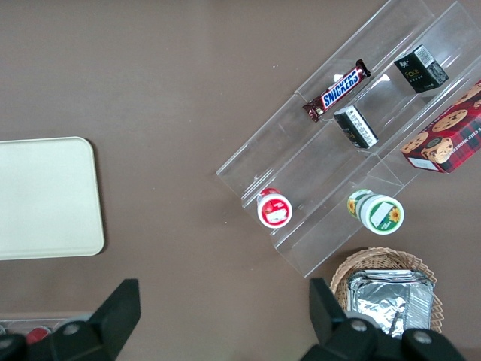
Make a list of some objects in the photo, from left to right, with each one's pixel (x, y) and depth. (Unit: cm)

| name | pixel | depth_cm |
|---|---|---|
| white red-labeled container | [274, 210] | 43.0 |
| clear plastic organizer | [315, 166] | 62.2 |
| chocolate bar | [319, 106] | 50.7 |
| chocolate bar | [351, 121] | 42.9 |
| wicker basket | [373, 258] | 63.5 |
| white yellow-labeled container | [382, 214] | 39.0 |

